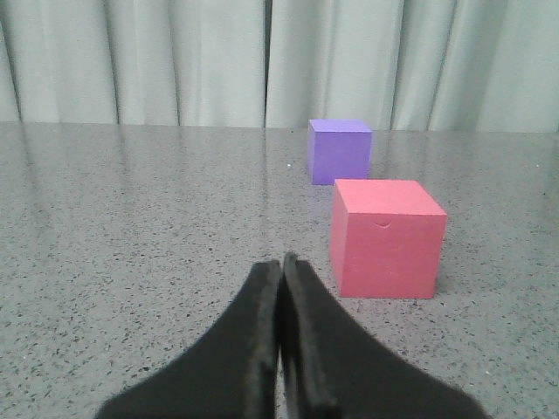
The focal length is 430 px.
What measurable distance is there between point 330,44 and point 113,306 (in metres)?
0.547

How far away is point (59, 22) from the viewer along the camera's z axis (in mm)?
640

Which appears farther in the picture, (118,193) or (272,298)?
(118,193)

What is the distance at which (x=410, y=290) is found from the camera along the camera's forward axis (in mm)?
271

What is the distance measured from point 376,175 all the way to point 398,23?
282 millimetres

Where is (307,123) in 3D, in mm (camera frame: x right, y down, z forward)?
(47, -114, 733)

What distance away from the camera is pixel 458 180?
0.491 metres

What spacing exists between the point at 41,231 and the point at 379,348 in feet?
1.130

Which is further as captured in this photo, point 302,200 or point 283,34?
point 283,34

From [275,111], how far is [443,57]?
278 mm

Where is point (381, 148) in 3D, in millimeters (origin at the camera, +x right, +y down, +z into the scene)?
(143, -59, 609)

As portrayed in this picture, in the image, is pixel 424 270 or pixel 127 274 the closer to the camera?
pixel 424 270

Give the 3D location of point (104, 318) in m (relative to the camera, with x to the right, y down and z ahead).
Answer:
(-0.101, 0.074, 0.249)

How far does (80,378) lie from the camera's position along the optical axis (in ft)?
0.680

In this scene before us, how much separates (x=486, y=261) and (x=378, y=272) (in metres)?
0.107

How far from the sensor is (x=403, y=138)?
0.672 metres

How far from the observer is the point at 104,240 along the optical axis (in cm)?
33.6

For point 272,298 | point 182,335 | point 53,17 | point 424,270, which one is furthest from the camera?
point 53,17

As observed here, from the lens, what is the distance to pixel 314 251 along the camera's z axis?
1.072 feet

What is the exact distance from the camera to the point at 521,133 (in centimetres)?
71.7

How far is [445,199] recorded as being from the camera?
17.14 inches

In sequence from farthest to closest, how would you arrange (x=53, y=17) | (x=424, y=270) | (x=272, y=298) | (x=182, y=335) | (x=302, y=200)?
(x=53, y=17) > (x=302, y=200) > (x=424, y=270) > (x=182, y=335) > (x=272, y=298)

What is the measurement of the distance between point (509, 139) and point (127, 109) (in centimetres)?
61.2
